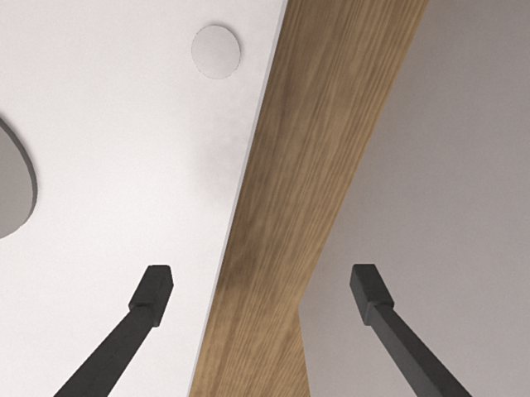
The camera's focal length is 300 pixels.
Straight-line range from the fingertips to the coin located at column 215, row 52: 9.9 cm.
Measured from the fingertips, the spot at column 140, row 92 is 10.1 cm away.
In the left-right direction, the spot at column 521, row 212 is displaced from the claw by 32.8 cm right.
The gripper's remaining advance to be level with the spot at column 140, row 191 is 4.6 cm.
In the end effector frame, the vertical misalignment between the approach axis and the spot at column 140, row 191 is 1.9 cm up.
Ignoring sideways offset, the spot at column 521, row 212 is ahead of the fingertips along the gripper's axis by 22.4 cm.
